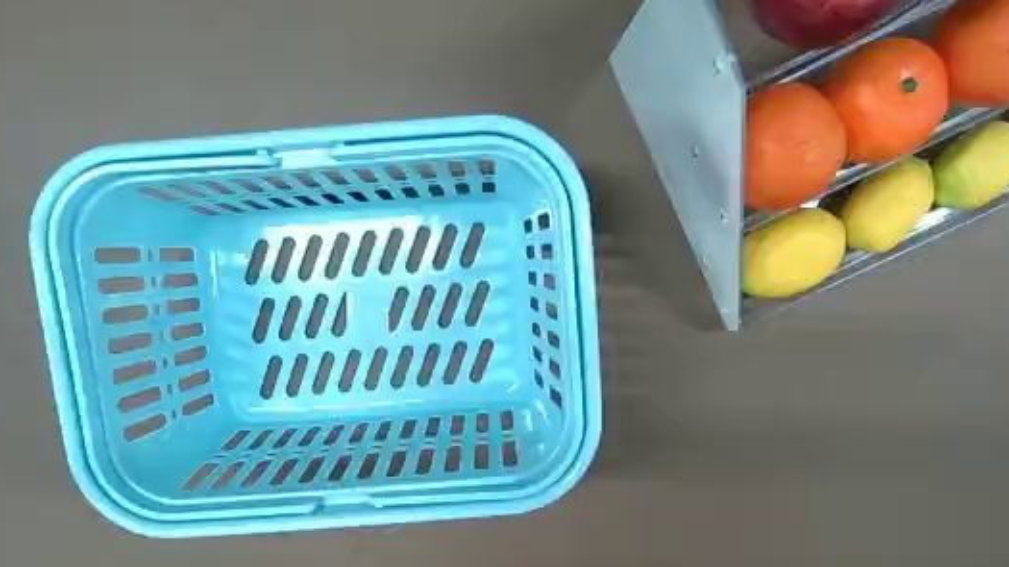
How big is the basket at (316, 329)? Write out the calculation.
Actual size ≈ 32.0 cm
Edges: (48, 349), (594, 307)
Size in pixels = sqrt((594 - 48)^2 + (349 - 307)^2) = 548 px
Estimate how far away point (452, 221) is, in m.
0.600
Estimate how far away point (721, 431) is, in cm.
62.4
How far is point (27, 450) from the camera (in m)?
0.622
